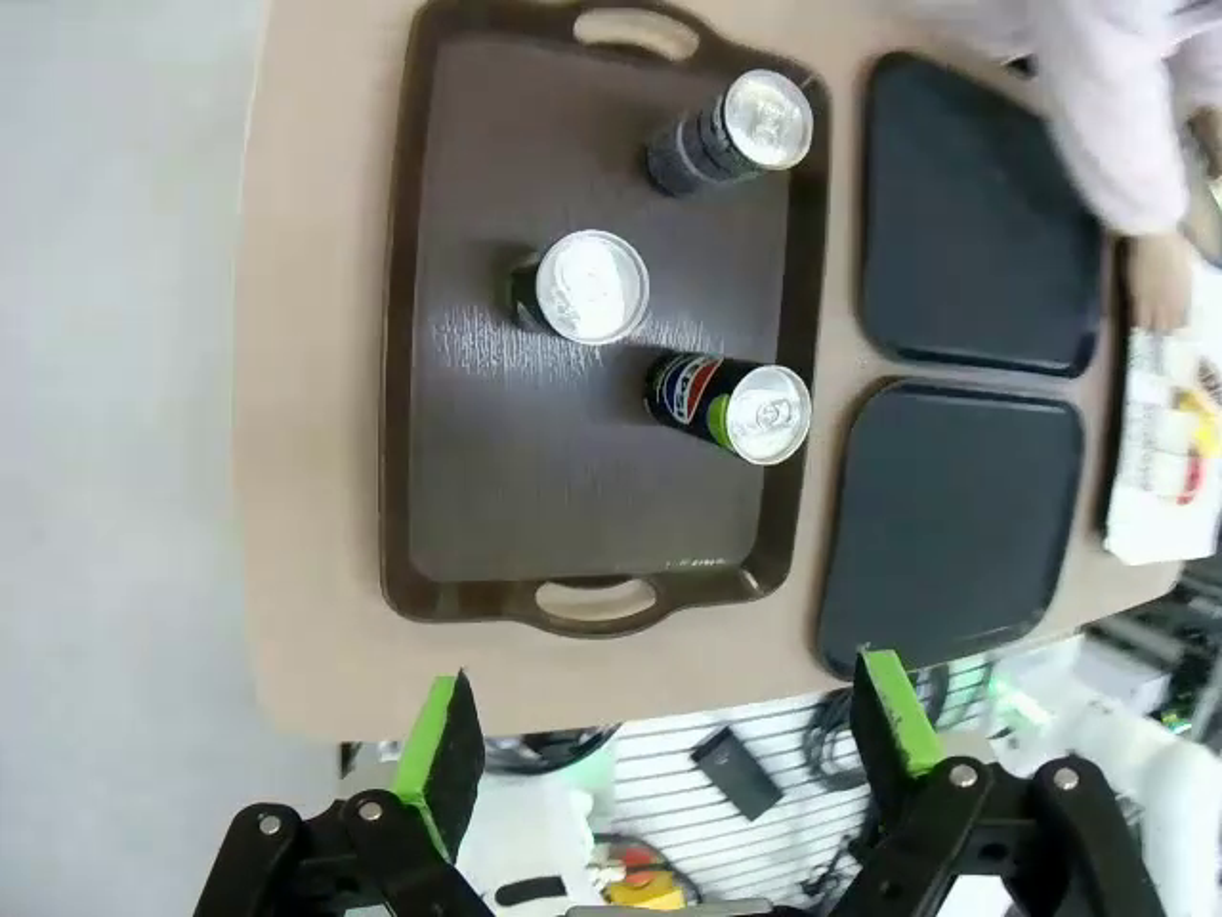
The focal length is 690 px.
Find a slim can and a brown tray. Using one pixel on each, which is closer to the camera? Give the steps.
Slim can: pixel (749, 409), depth: about 34.2 cm
Brown tray: pixel (545, 507), depth: about 44.7 cm
Depths: 34.2 < 44.7
Closer: slim can
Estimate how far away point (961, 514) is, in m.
0.572
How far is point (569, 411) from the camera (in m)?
0.437
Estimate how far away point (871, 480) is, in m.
0.527
